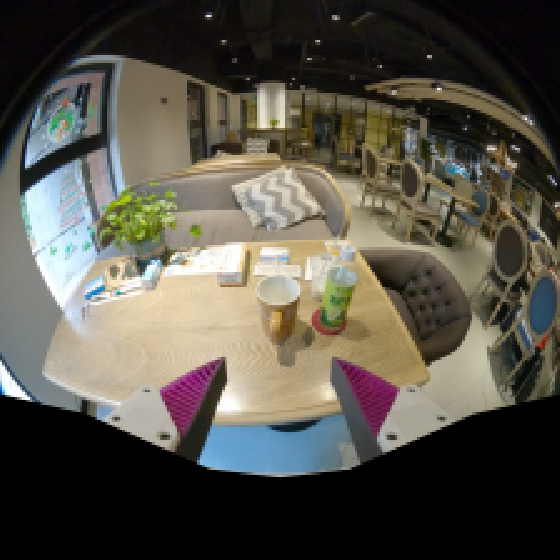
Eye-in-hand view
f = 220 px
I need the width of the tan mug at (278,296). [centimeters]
Around 6.8 cm, I'd say.

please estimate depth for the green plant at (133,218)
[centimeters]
Looks like 57.9 cm.

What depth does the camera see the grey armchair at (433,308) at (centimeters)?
I'd estimate 76.4 cm.

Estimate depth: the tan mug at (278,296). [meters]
Estimated at 0.486 m.

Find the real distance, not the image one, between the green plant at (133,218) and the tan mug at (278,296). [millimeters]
Close to 545 mm.

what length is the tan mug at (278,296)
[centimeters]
around 14.0 cm

